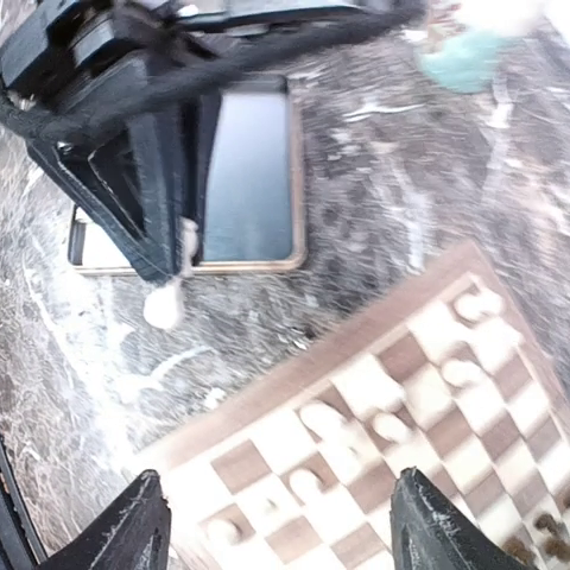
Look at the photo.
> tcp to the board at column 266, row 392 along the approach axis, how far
0.128 meters
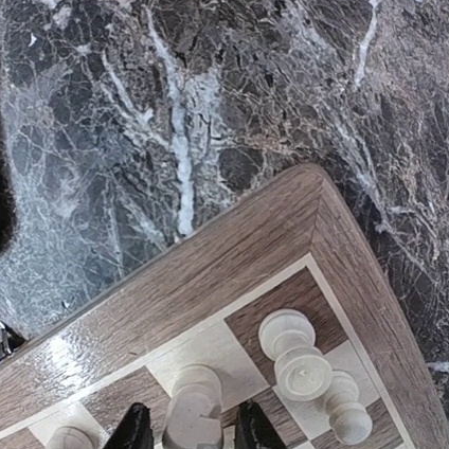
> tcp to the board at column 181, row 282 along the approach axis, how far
0.032 meters
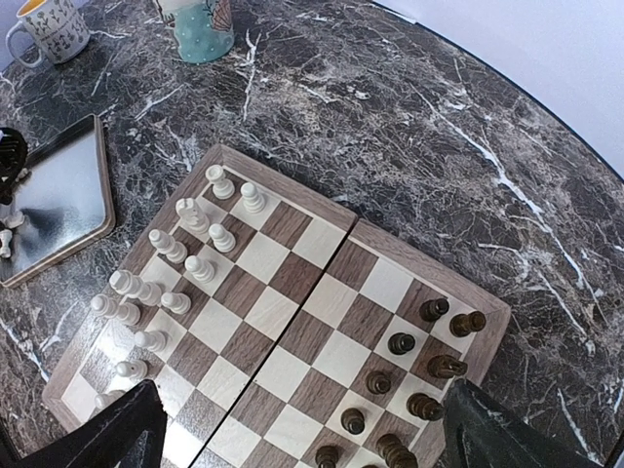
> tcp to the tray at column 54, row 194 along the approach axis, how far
0.236 meters
